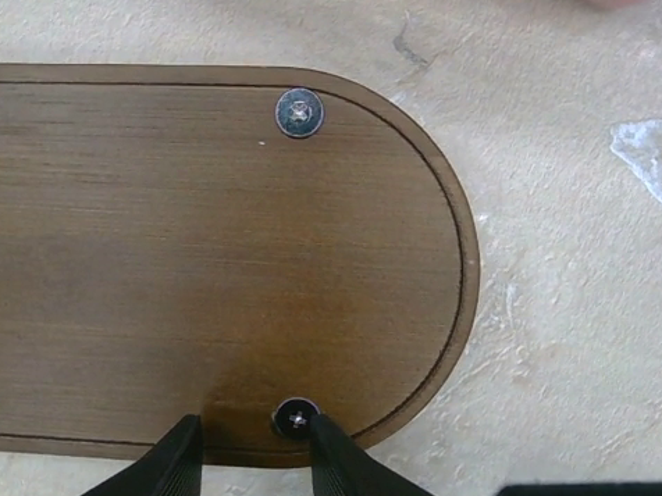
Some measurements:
[request] How far is it from the spot at pixel x=365, y=216 over to the small screw @ x=294, y=417?
A. 401 mm
B. 115 mm
C. 215 mm
D. 62 mm
[reply] D
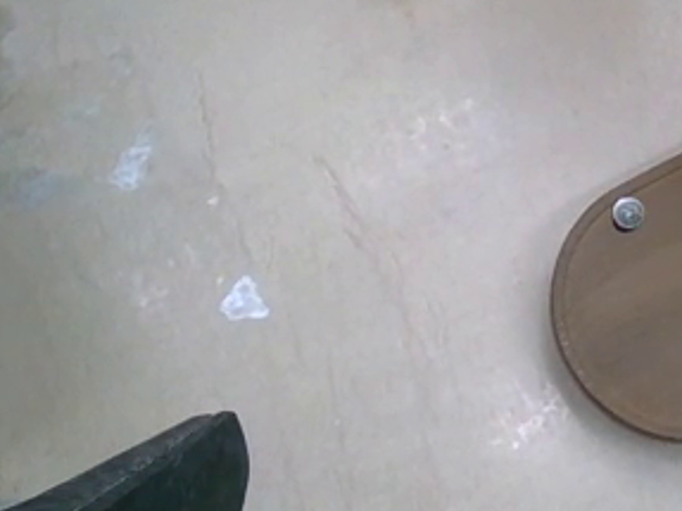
[request] How far is it from the spot at pixel x=127, y=326 over to the spot at pixel x=417, y=196?
A. 117 mm
B. 272 mm
C. 415 mm
D. 178 mm
[reply] A
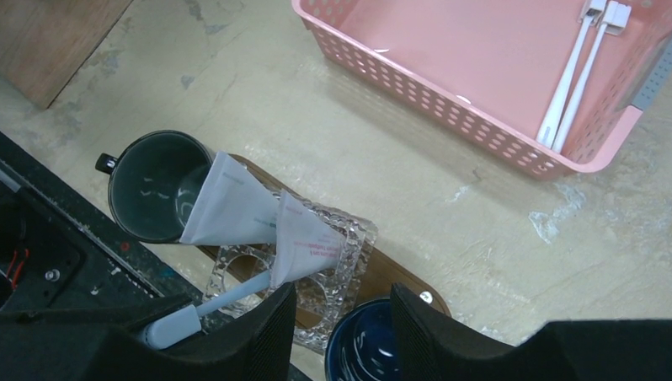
[request] How far is it from the spot at pixel x=324, y=38 over to the pink lattice plastic basket @ x=424, y=84?
A. 116 mm
B. 226 mm
[reply] A
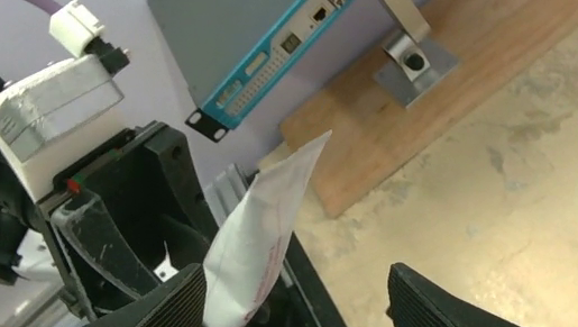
[request] How far is it from the wooden stand @ x=449, y=85 over to the held tube @ x=264, y=232?
A. 509 mm
B. 336 mm
[reply] A
